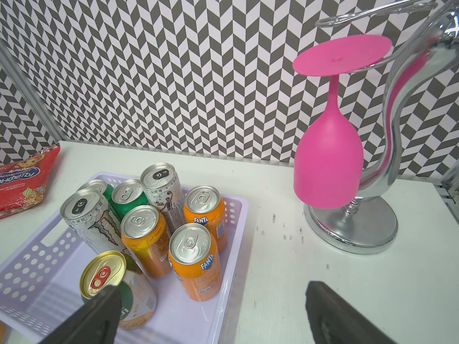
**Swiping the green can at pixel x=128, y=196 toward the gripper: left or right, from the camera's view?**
Right

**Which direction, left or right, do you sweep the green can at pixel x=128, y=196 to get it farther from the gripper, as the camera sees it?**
Left

